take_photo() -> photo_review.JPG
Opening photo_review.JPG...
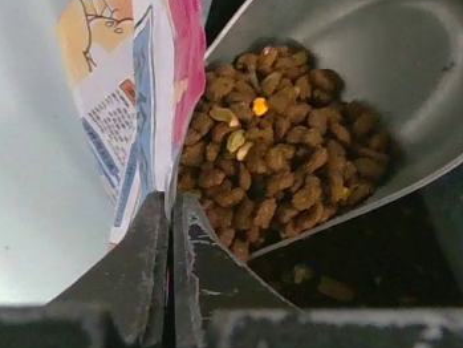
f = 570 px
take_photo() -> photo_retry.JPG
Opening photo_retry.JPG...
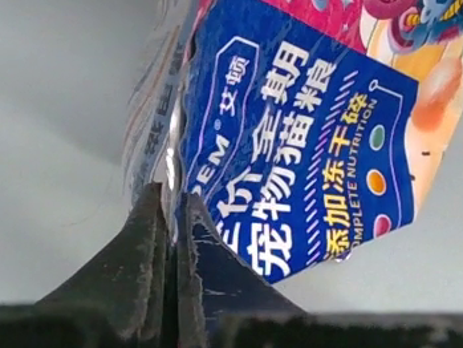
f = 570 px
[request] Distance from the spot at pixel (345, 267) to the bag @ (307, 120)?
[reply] approximately 22.0cm
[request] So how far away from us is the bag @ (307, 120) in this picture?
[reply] approximately 21.6cm
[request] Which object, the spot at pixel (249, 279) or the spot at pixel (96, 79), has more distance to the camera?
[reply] the spot at pixel (96, 79)
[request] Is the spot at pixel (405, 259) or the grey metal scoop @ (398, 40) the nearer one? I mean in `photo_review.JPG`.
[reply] the grey metal scoop @ (398, 40)
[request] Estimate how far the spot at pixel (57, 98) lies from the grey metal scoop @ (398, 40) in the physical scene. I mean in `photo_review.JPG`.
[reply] approximately 33.4cm
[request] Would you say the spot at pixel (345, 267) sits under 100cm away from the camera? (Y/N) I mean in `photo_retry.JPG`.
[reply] Y
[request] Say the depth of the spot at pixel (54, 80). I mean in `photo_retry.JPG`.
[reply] approximately 47.1cm
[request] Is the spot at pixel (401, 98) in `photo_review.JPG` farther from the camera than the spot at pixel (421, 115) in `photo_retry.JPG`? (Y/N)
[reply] N
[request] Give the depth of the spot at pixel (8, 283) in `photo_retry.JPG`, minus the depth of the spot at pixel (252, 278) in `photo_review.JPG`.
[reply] 40.0cm
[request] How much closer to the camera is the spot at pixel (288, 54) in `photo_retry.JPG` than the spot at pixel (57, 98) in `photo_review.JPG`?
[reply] 27.1cm
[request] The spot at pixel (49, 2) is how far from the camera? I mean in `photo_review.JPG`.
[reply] approximately 45.2cm
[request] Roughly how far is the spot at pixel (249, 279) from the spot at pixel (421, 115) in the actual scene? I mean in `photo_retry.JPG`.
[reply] approximately 21.4cm
